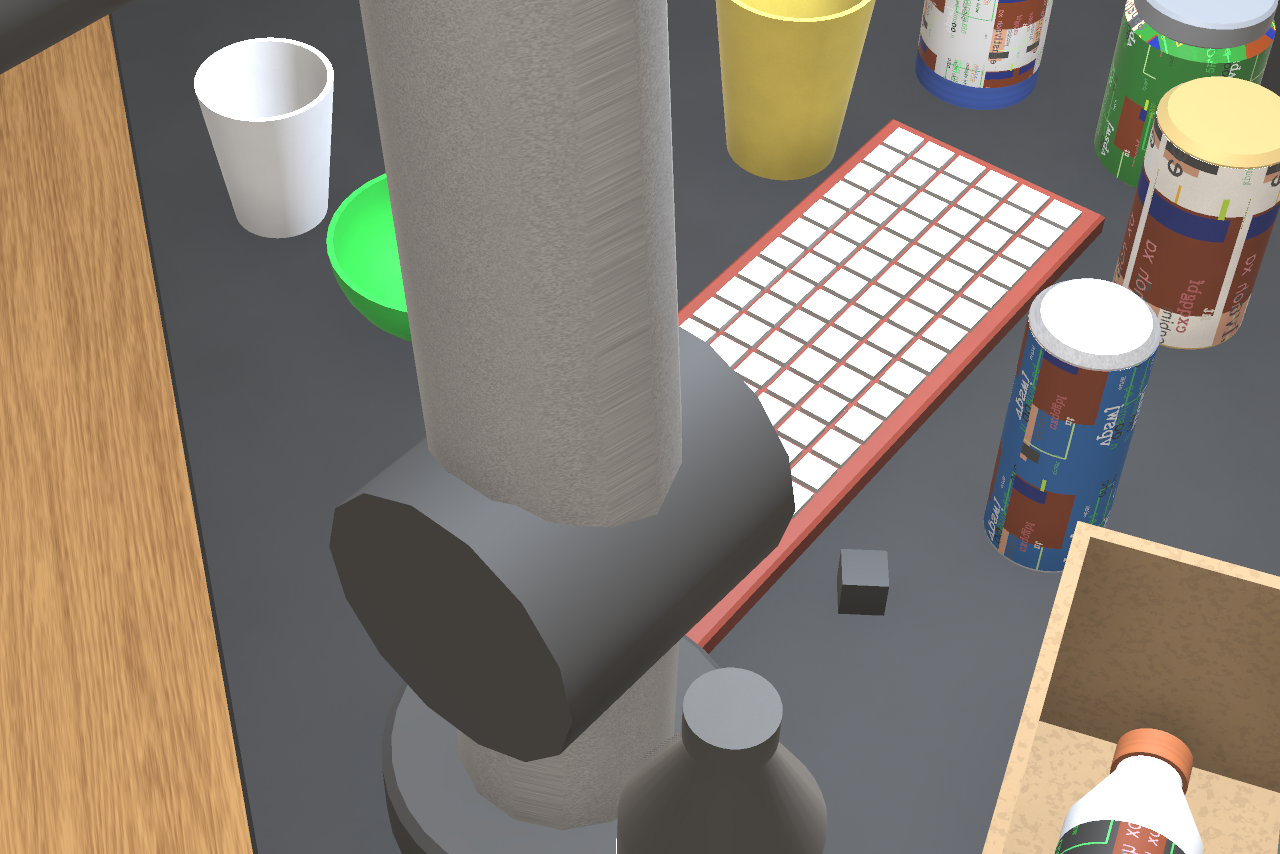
the cube seen at (862, 582) depth estimate ... 34 inches.
lens-to-cup seen at (275, 149) distance ... 39 inches.
farther object (the can seen at (1069, 418) | the spot at pixel (786, 141)) ... The spot at pixel (786, 141).
camera-to-spot at pixel (568, 474) distance ... 25 inches.
the spot at pixel (111, 306) camera range ... 93 inches.
depth to the spot at pixel (813, 454) ... 37 inches.
lens-to-spot at pixel (645, 307) distance ... 24 inches.
camera range to the spot at pixel (1082, 212) ... 41 inches.
